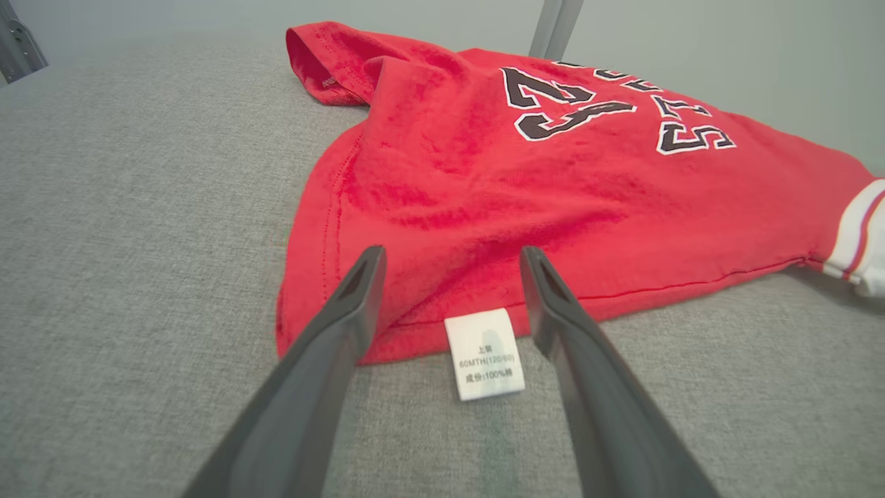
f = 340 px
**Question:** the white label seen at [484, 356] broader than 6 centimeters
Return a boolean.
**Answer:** False

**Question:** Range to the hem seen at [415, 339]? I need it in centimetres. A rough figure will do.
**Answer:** 13

